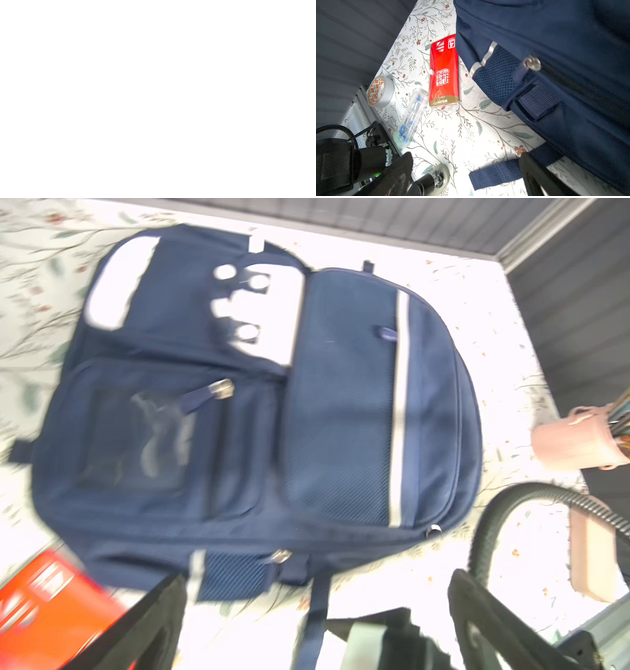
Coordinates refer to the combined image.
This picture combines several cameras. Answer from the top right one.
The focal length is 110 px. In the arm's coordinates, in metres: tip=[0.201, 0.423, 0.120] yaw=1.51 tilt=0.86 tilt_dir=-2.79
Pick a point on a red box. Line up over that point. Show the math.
Red box: at (444, 71)
Going straight down, the gripper lands at: (492, 145)
Gap right in the picture ≈ -0.099 m
Gap up in the picture ≈ 0.147 m
Picture right, in the arm's axes = (cos(yaw), sin(yaw)) = (cos(1.51), sin(1.51)) = (0.061, 0.998)
Picture up, in the arm's axes = (-sin(yaw), cos(yaw)) = (-0.998, 0.061)
Move = gap right × picture right + gap up × picture up = -0.099 × (0.061, 0.998) + 0.147 × (-0.998, 0.061) = (-0.153, -0.090) m
New position = tip + move = (0.201, 0.423) + (-0.153, -0.090) = (0.048, 0.333) m
Distance to move = √((-0.153)² + (-0.090)²) = 0.178 m
Lined up to begin with (within 0.02 m)? 0.178 ≥ 0.02, so no
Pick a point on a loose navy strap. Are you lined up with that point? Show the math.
Loose navy strap: at (496, 171)
Going straight down, the gripper lands at: (492, 145)
Gap right in the picture ≈ 0.004 m
Gap up in the picture ≈ -0.033 m
Picture right, in the arm's axes = (cos(yaw), sin(yaw)) = (cos(1.51), sin(1.51)) = (0.061, 0.998)
Picture up, in the arm's axes = (-sin(yaw), cos(yaw)) = (-0.998, 0.061)
Move = gap right × picture right + gap up × picture up = 0.004 × (0.061, 0.998) + (-0.033) × (-0.998, 0.061) = (0.033, 0.002) m
New position = tip + move = (0.201, 0.423) + (0.033, 0.002) = (0.234, 0.425) m
Distance to move = √(0.033² + 0.002²) = 0.033 m
Lined up (within 0.02 m)? 0.033 ≥ 0.02, so no
